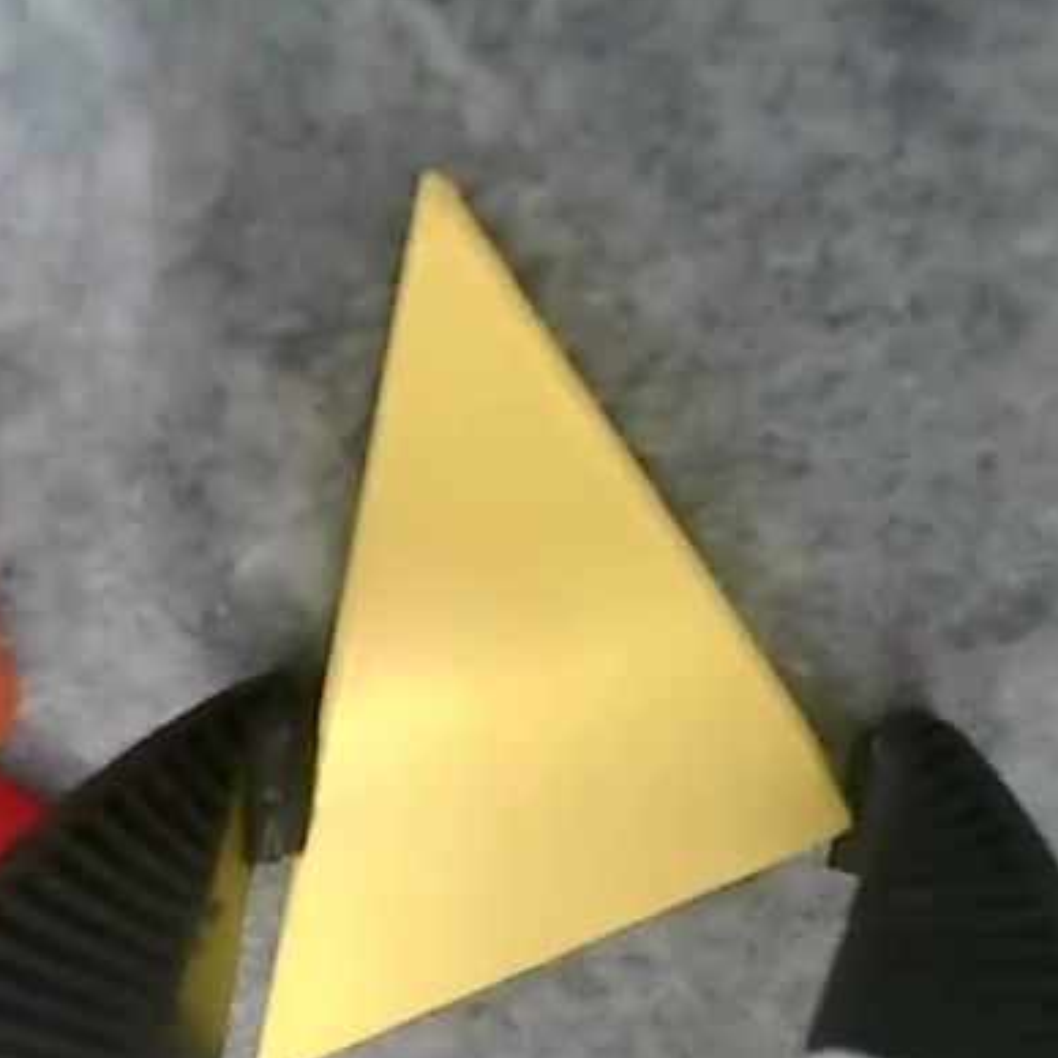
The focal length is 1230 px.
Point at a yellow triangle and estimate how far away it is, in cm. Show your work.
Pixel: (563, 748)
Edges: (339, 624), (795, 706)
Span in the image = √((795 − 339)² + (706 − 624)²) = 463 px
Physical span ≈ 4.0 cm
Depth = focal length × physical span / span in the image = 1230 × 4.0 / 463 = 10.6 cm
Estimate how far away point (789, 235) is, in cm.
8.8
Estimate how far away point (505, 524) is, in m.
0.099
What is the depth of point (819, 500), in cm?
9.9
